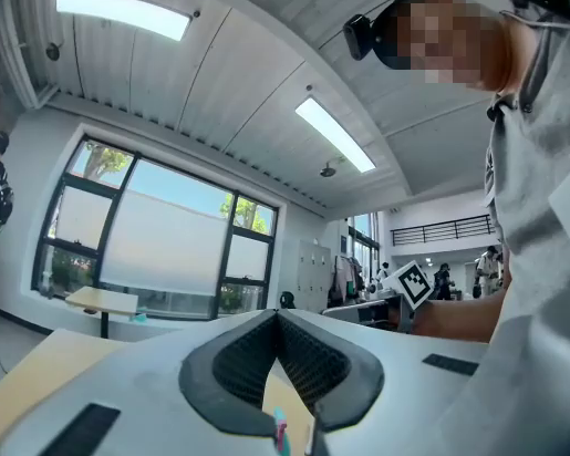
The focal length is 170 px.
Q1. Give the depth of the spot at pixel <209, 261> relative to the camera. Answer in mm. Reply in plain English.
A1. From the viewpoint of this photo, the spot at pixel <209, 261> is 2430mm away.

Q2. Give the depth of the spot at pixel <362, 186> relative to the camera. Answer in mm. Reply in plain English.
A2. From the viewpoint of this photo, the spot at pixel <362, 186> is 2866mm away.

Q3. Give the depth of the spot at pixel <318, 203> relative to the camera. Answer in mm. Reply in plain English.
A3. From the viewpoint of this photo, the spot at pixel <318, 203> is 3773mm away.

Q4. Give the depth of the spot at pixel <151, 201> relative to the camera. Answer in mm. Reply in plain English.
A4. From the viewpoint of this photo, the spot at pixel <151, 201> is 1953mm away.

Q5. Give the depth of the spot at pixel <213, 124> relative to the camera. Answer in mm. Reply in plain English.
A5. From the viewpoint of this photo, the spot at pixel <213, 124> is 1782mm away.

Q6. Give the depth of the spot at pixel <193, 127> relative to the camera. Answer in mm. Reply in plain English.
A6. From the viewpoint of this photo, the spot at pixel <193, 127> is 1813mm away.

